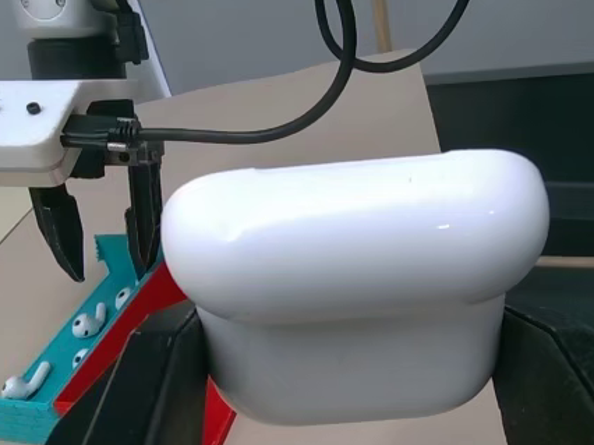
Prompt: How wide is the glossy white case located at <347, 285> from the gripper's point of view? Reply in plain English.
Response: Something like 1.7 in.

